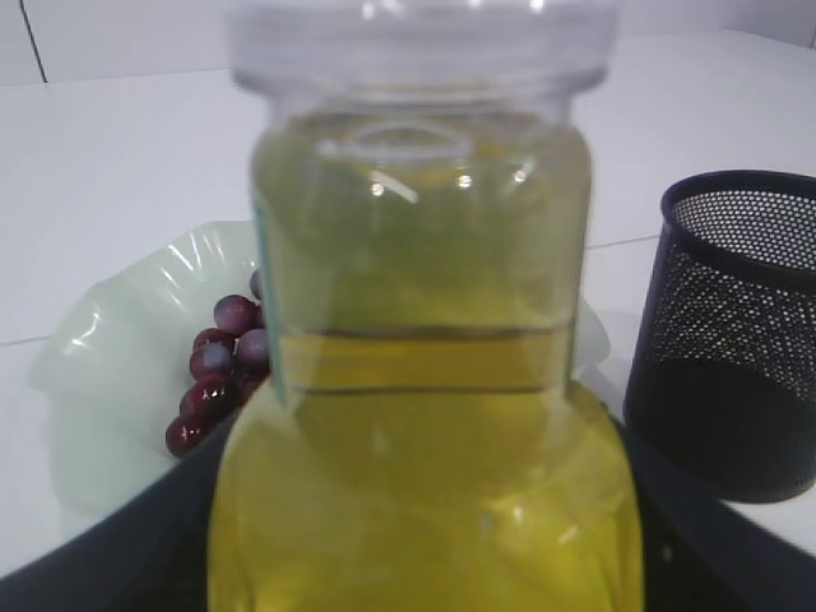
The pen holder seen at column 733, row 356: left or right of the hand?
right
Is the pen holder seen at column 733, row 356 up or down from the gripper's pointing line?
down
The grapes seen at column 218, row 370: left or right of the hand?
left
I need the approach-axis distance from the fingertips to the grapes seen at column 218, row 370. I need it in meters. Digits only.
0.134
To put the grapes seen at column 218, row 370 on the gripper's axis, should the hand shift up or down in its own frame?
down
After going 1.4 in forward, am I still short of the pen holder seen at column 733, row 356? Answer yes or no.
yes
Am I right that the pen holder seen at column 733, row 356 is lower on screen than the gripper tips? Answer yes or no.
no
